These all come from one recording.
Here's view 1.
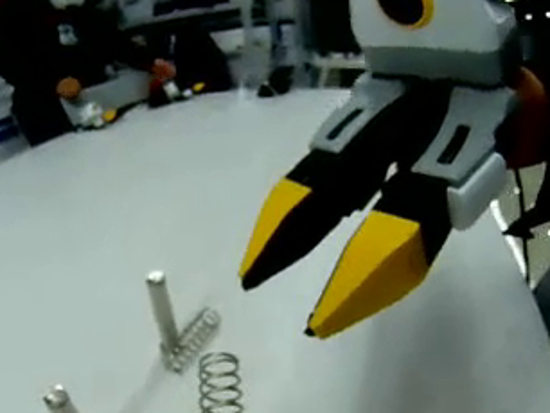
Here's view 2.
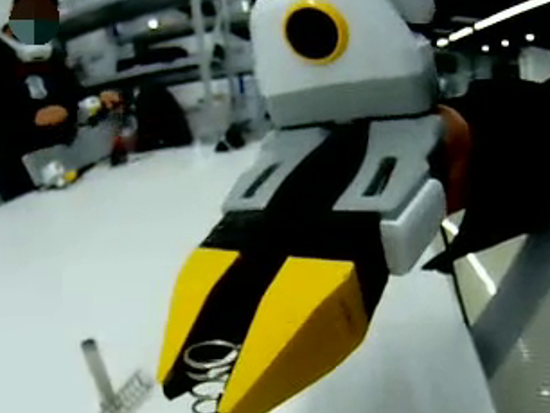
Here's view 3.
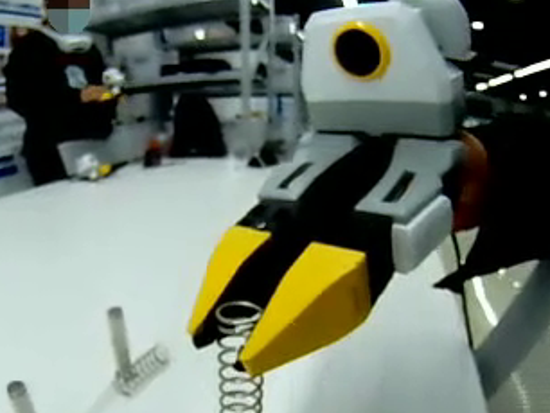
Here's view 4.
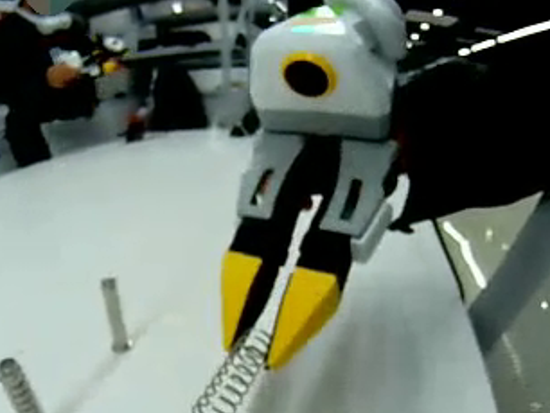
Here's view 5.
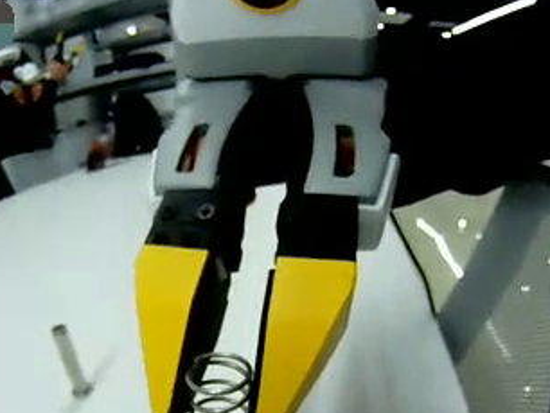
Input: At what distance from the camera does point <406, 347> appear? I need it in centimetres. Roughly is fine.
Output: 28
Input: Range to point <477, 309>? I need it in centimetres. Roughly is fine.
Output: 29
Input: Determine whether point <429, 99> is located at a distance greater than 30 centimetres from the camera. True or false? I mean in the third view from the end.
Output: False.
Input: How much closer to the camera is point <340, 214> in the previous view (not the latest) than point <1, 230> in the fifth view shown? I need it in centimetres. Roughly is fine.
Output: 52
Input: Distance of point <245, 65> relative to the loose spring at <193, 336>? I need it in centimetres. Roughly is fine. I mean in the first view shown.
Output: 222
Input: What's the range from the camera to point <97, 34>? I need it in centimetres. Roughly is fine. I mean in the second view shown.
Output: 319
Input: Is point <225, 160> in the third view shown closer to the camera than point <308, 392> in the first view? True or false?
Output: False.
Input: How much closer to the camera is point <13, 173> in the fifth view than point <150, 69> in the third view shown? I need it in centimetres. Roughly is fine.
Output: 137
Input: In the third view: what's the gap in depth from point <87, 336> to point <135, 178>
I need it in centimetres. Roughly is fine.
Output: 94
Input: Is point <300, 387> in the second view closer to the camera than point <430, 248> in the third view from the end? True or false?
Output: True.
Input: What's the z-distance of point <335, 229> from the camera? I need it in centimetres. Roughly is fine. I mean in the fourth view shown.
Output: 18
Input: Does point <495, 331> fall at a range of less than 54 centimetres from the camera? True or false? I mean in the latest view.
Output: True.
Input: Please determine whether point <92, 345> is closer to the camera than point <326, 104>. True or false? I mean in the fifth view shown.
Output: False.
